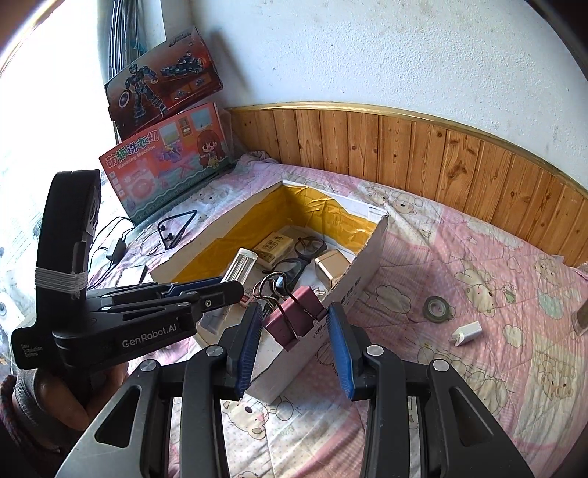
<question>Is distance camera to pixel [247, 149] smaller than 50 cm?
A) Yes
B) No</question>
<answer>B) No</answer>
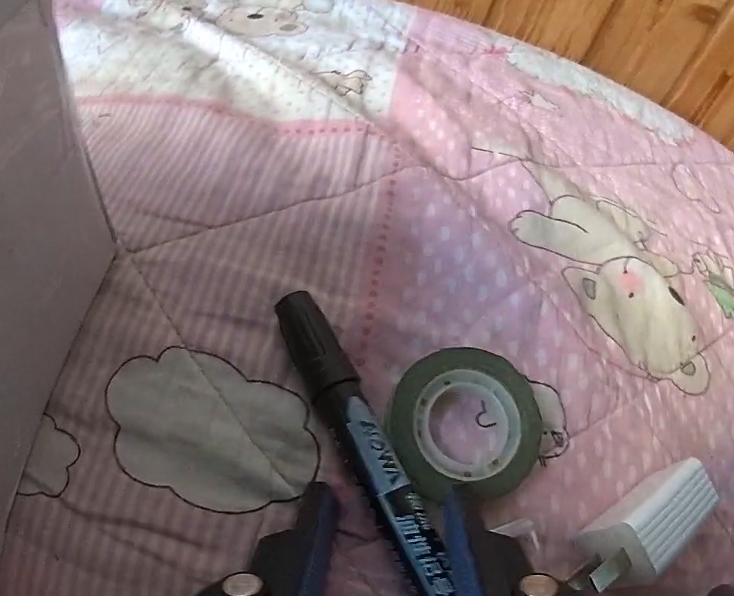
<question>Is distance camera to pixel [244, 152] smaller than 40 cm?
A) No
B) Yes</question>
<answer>B) Yes</answer>
